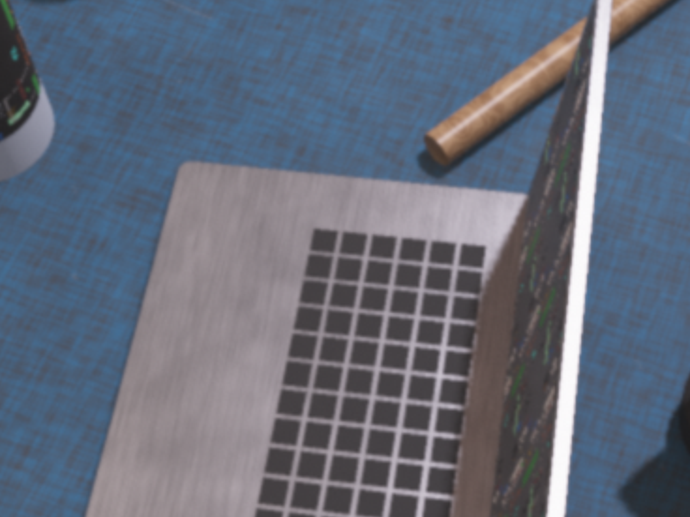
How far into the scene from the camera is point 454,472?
0.900 m

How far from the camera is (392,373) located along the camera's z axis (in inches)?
36.81

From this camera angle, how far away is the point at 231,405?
93.3 cm

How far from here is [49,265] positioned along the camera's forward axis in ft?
3.305

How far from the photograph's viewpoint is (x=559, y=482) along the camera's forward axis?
26.32 inches

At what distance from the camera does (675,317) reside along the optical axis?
0.955 m

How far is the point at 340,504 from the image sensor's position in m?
0.895

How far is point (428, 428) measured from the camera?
91.5cm

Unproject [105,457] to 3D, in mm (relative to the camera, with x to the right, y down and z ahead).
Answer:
(-140, 117, 922)

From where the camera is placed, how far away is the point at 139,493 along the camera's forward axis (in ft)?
2.983
